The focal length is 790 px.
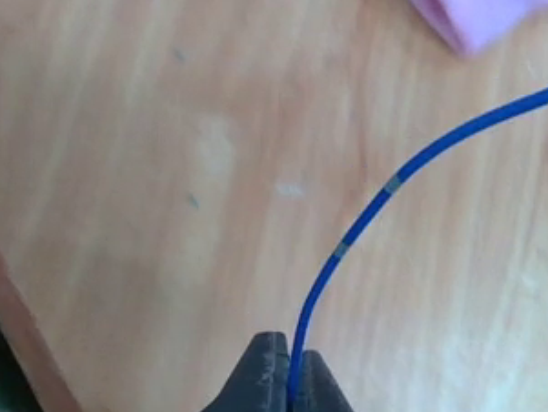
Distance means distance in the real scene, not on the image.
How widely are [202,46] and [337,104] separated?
0.04m

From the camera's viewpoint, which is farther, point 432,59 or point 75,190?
point 432,59

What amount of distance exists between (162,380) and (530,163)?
0.14 m

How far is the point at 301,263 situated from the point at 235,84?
0.06 m

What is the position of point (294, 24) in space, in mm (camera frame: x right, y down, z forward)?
(6, -57, 254)

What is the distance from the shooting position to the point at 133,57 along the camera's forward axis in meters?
0.24

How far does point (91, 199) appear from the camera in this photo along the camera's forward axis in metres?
0.22

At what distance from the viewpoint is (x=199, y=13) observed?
0.25 meters

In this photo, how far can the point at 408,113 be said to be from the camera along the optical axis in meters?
0.25

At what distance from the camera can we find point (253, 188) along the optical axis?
0.23 m

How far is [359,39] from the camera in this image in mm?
258

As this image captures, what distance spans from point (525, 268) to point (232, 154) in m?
0.10

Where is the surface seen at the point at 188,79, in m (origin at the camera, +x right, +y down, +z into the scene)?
(-0.026, -0.038, 0.240)

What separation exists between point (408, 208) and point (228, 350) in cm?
7.2

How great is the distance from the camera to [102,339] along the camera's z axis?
21.2cm

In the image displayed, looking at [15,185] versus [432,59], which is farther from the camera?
[432,59]

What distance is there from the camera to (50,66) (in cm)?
23.2

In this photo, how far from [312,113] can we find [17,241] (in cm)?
9.5

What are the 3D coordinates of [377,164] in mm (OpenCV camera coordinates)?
(32, -12, 246)

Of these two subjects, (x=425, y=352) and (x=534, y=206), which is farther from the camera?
(x=534, y=206)

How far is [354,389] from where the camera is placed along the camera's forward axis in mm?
222
